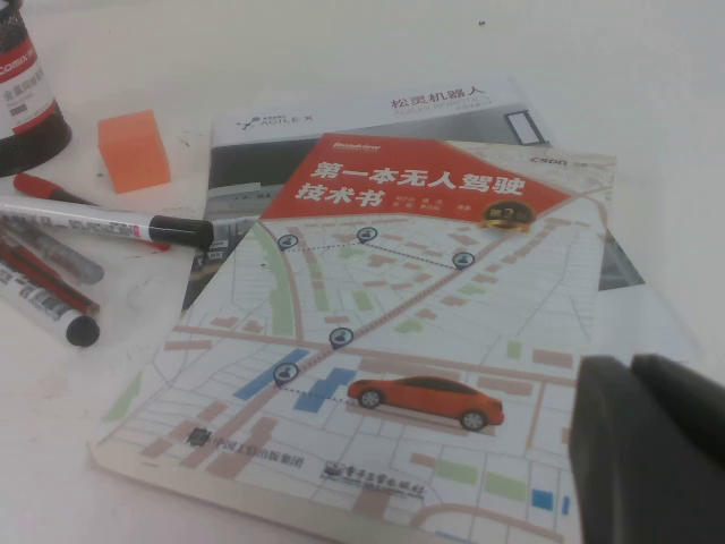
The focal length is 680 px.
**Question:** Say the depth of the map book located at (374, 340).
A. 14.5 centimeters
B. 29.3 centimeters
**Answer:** B. 29.3 centimeters

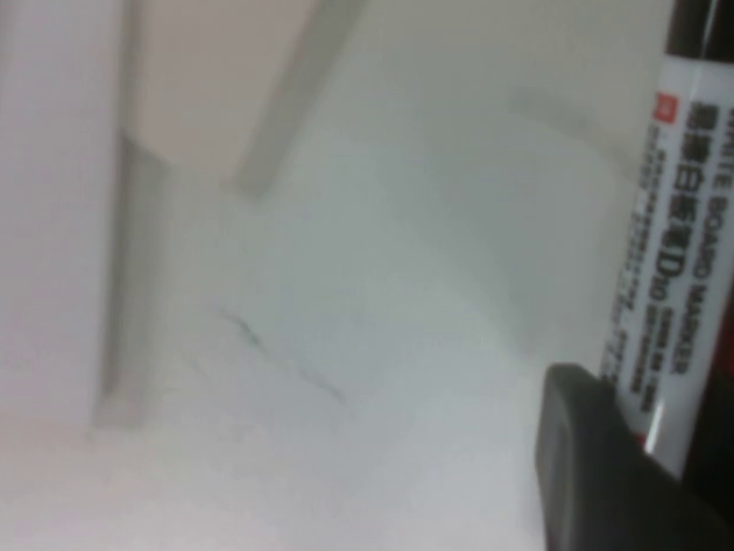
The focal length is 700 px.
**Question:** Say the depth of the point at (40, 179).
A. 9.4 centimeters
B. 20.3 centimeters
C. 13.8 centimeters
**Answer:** C. 13.8 centimeters

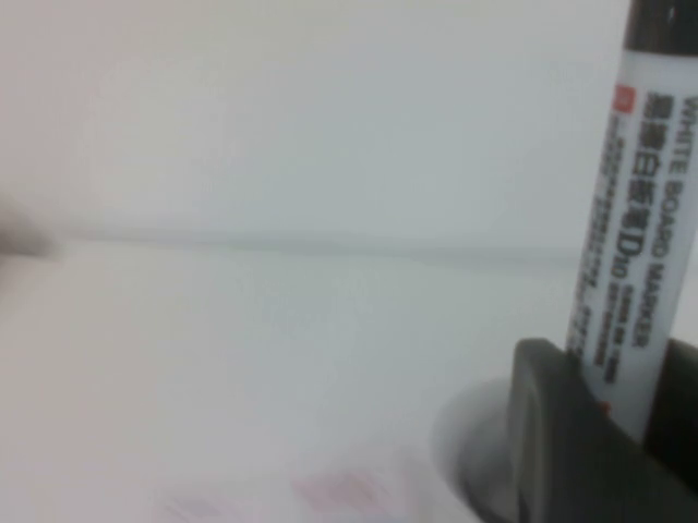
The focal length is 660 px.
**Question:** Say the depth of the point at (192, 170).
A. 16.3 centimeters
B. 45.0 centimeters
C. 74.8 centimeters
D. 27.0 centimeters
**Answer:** C. 74.8 centimeters

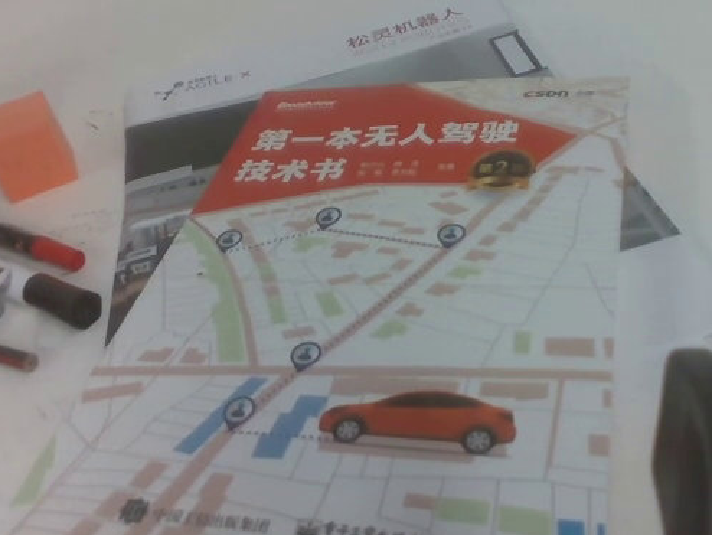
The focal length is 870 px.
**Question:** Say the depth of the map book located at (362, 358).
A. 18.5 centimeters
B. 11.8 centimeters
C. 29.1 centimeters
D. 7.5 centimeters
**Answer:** C. 29.1 centimeters

